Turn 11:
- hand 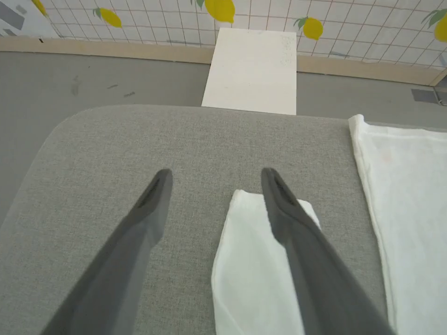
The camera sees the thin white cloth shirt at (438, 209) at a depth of 8.3 inches.
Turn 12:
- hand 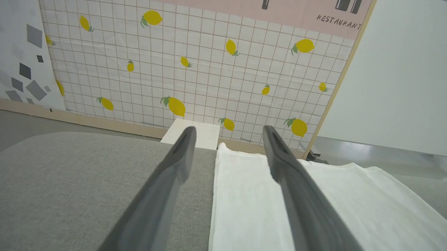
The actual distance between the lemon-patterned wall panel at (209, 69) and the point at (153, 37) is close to 10.1 inches.
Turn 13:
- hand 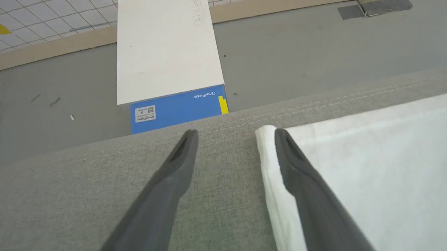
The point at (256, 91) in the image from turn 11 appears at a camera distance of 21.9 inches.
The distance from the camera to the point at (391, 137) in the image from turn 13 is 5.6 inches.
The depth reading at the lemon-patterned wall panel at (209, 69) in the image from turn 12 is 28.9 inches.
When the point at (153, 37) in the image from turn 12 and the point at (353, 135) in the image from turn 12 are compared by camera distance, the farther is the point at (353, 135) in the image from turn 12.
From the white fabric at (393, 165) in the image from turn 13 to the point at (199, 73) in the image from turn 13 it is 13.2 inches.
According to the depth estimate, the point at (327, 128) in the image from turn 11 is 10.2 inches from the camera.
